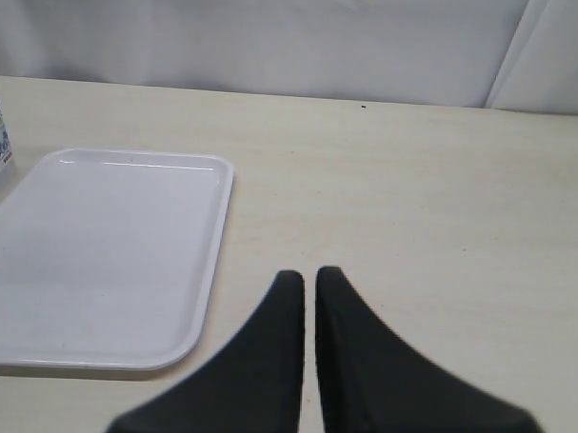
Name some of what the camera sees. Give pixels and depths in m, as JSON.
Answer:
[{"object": "tray", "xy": [102, 250], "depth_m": 0.401}]

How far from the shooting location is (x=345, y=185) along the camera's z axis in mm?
499

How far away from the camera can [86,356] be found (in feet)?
1.045

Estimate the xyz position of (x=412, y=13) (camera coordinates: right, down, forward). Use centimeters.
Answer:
(15.8, -25.9, 59.0)

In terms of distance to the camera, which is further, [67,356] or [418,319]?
[418,319]

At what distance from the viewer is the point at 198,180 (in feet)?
1.619

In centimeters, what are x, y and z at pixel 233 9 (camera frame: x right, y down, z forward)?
(-7.3, -27.4, 61.4)

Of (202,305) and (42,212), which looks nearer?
(202,305)

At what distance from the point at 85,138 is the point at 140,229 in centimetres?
19.8

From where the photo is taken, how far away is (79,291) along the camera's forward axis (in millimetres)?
363

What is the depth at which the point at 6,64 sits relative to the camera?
0.692 m

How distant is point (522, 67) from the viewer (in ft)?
2.027

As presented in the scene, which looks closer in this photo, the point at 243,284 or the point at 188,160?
the point at 243,284

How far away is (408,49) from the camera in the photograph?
0.620m

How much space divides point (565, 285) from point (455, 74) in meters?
0.349

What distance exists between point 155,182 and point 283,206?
0.137 meters

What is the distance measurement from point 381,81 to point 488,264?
0.338 m

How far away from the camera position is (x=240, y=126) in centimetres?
60.1
